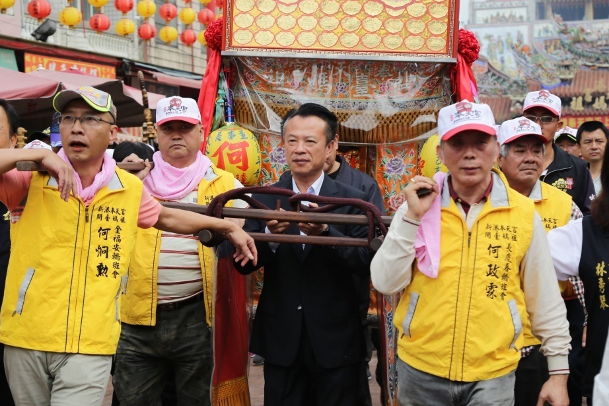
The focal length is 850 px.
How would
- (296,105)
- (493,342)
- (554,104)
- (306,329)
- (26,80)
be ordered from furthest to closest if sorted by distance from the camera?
1. (26,80)
2. (296,105)
3. (554,104)
4. (306,329)
5. (493,342)

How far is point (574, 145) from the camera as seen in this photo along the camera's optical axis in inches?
344

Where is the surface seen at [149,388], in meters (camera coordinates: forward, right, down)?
(4.52, -0.83, 0.99)

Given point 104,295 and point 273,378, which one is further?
point 273,378

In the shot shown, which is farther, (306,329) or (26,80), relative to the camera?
(26,80)

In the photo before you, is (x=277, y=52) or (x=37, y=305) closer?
(x=37, y=305)

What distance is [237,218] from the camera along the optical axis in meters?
4.01

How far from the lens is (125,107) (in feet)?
38.6

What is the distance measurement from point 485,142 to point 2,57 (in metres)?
13.3

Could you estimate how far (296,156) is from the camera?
4.31 metres

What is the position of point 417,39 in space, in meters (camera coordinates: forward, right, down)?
(6.67, 0.89, -1.28)

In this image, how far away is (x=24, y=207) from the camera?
3.53 meters

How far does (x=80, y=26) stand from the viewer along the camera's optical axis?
20.3 m

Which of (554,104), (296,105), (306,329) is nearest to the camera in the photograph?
(306,329)

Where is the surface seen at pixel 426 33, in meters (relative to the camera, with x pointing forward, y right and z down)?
(6.67, 0.95, -1.32)

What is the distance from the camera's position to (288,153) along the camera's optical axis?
438 centimetres

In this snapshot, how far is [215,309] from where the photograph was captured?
4.40m

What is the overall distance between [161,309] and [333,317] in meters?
1.01

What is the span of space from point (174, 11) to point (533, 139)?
15.5 meters

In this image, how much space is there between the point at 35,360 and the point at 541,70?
138 feet

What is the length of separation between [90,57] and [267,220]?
15.0 m

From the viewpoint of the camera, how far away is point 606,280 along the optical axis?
364 cm

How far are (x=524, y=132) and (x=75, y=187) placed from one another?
244 centimetres
